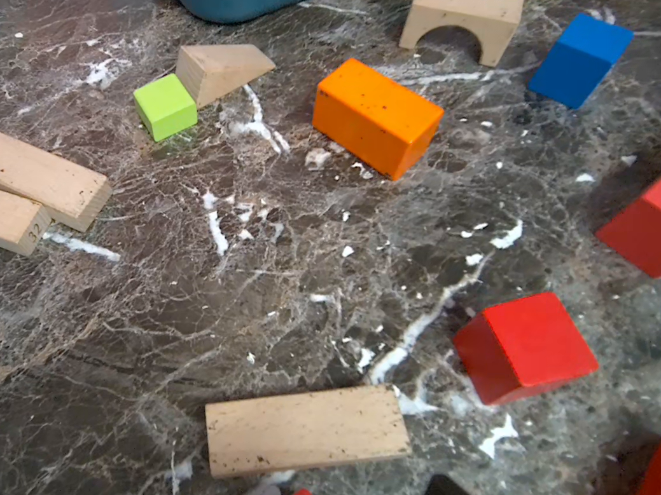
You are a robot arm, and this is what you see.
closest to lens, the spot at pixel (75, 405) or the spot at pixel (628, 115): the spot at pixel (75, 405)
the spot at pixel (633, 409) range from camera: 21.0 centimetres
depth diff the spot at pixel (581, 125) - the spot at pixel (316, 403): 11.9 centimetres
